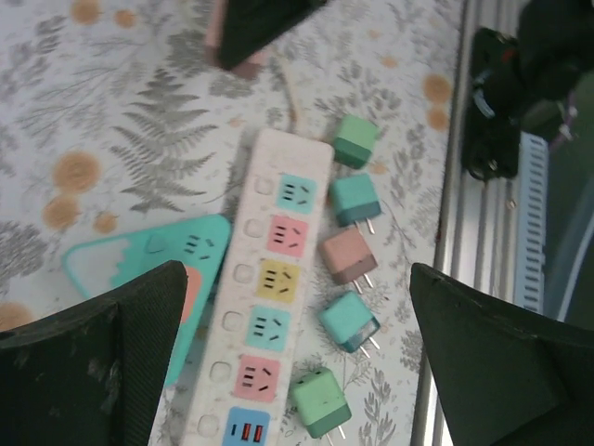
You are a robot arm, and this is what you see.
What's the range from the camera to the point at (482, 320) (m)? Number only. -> 0.089
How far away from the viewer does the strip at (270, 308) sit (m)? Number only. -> 0.320
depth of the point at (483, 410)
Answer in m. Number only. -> 0.089
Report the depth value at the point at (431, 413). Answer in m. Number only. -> 0.359
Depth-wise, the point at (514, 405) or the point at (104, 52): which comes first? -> point at (514, 405)
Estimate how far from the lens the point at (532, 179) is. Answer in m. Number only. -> 0.440
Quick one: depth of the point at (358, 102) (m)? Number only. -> 0.417
